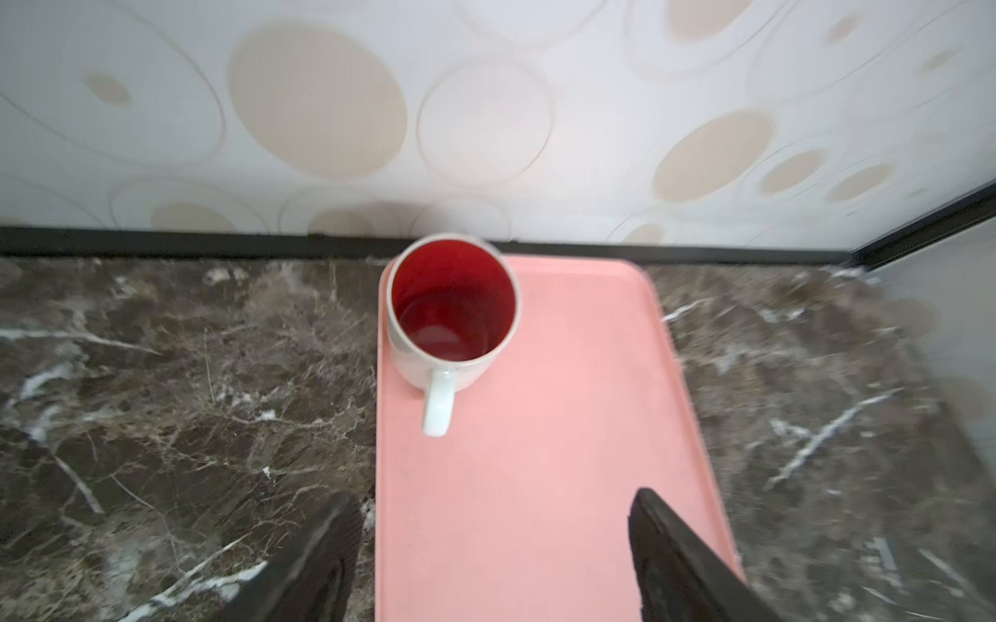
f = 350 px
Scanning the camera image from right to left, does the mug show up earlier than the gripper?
no
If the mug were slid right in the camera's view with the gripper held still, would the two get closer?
yes
